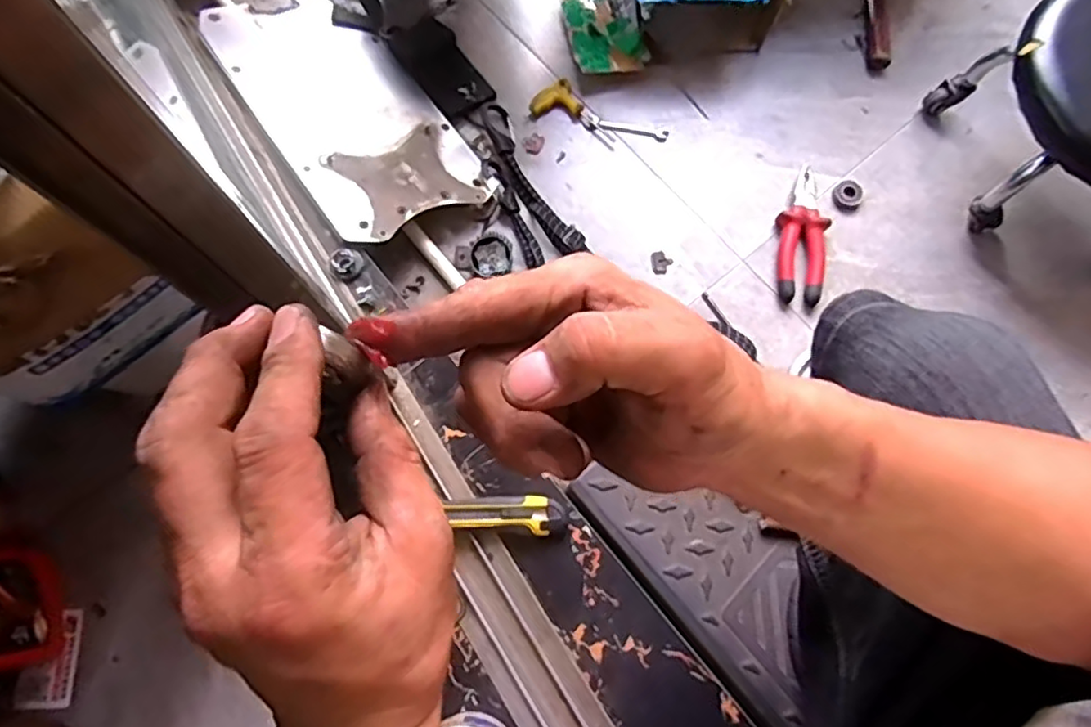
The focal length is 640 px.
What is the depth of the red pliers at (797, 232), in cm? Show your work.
Opposite edges: (805, 165), (788, 304)
Actual size across the line of sight: about 18.5 cm
Size in pixels = sqrt((805 - 788)^2 + (304 - 165)^2) = 140 px
Distance from the camera = focal length * actual size / size in pixels = 640 * 18.5 / 140 = 84.6 cm
